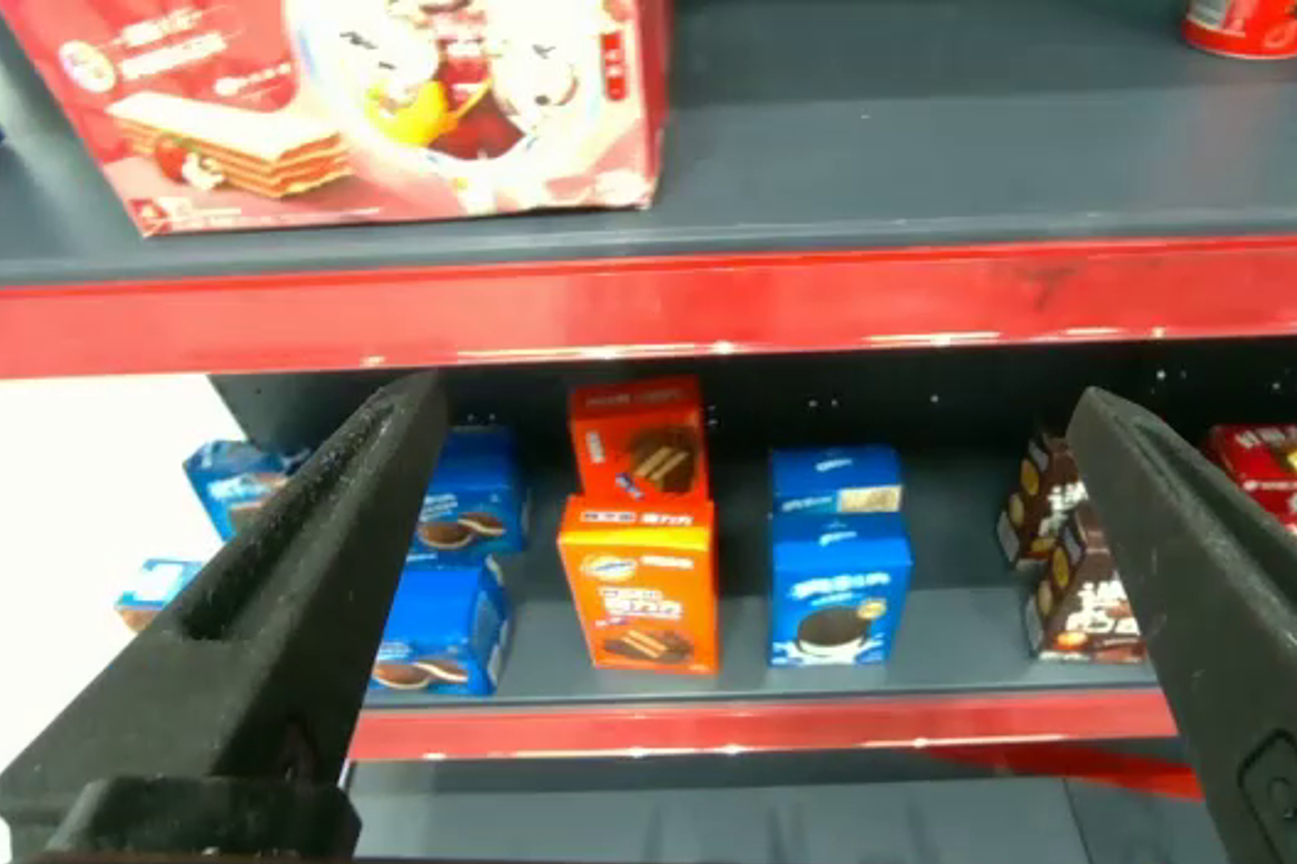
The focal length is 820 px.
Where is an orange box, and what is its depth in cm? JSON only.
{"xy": [641, 564], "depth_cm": 55.2}
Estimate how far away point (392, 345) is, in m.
0.347
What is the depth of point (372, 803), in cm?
95.3
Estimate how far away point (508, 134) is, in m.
0.319
